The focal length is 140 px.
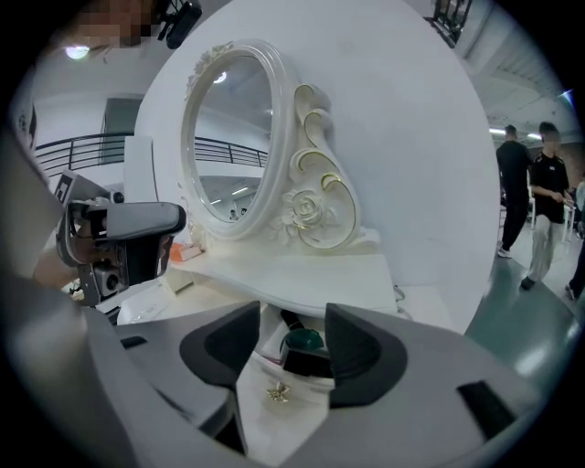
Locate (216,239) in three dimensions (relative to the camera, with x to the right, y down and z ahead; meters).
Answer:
(-0.251, 0.023, 0.419)

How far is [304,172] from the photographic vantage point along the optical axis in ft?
0.738

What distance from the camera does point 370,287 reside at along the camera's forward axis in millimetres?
149

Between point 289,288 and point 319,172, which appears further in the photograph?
point 319,172

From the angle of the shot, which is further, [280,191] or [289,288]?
[280,191]

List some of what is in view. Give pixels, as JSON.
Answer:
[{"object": "open drawer", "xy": [274, 403]}]

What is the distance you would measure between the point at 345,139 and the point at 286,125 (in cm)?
10.7

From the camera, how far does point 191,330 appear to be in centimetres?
5.3

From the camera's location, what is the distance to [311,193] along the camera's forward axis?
226 mm

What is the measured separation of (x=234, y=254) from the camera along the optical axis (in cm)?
37.9

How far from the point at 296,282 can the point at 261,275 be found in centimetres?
7.6

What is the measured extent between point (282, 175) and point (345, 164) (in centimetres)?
11.3

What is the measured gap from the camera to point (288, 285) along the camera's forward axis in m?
0.194

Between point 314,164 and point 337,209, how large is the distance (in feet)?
0.271

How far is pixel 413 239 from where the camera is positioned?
19.5 centimetres

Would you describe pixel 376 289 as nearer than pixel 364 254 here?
Yes

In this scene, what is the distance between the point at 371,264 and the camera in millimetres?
192

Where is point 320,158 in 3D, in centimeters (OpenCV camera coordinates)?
(4.4, -11.9, 20.3)
